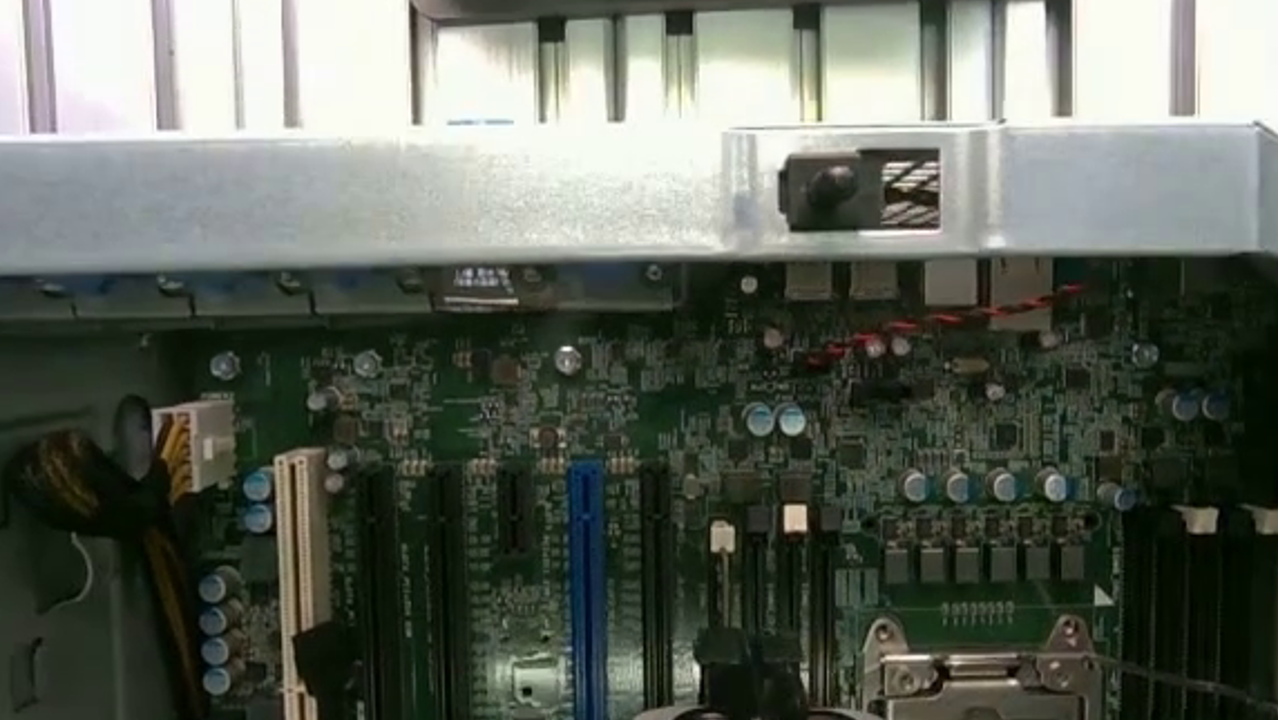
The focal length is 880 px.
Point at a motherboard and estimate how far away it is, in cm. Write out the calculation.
Location: (586, 468)
Opposite edges: (201, 569), (1245, 481)
Size in the image = √((1245 − 201)² + (569 − 481)²) = 1048 px
Actual size ≈ 31.1 cm
Depth = focal length × actual size / size in the image = 880 × 31.1 / 1048 = 26.1 cm
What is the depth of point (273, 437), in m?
0.257
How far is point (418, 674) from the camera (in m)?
0.261
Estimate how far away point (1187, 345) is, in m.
0.260
